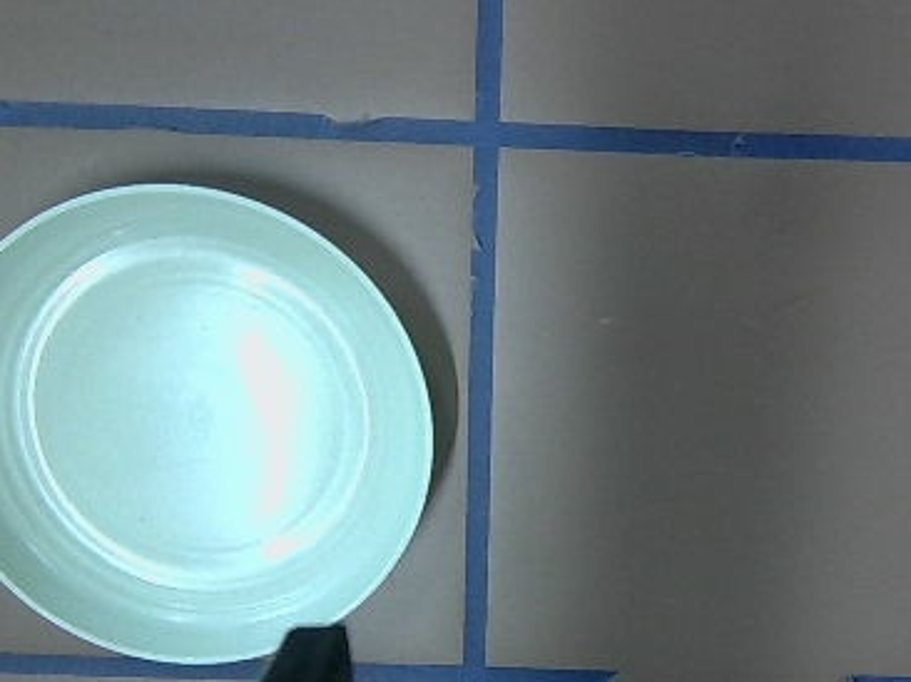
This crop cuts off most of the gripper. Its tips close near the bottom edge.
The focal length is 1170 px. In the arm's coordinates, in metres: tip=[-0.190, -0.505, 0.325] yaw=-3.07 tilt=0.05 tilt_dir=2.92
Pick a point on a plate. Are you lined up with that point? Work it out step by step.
Plate: pixel (182, 426)
Spot straight below the gripper: (625, 294)
Offset right in the image ≈ -0.182 m
Offset up in the image ≈ -0.051 m
Image right, in the arm's axes = (cos(yaw), sin(yaw)) = (cos(-3.07), sin(-3.07)) = (-0.997, -0.072)
Image up, in the arm's axes = (-sin(yaw), cos(yaw)) = (0.072, -0.997)
Move = offset right × image right + offset up × image up = -0.182 × (-0.997, -0.072) + (-0.051) × (0.072, -0.997) = (0.178, 0.064) m
Target = tip + move = (-0.190, -0.505) + (0.178, 0.064) = (-0.012, -0.441) m
Length of the move = √(0.178² + 0.064²) = 0.189 m
Lined up (within 0.02 m)? 0.189 ≥ 0.02, so no
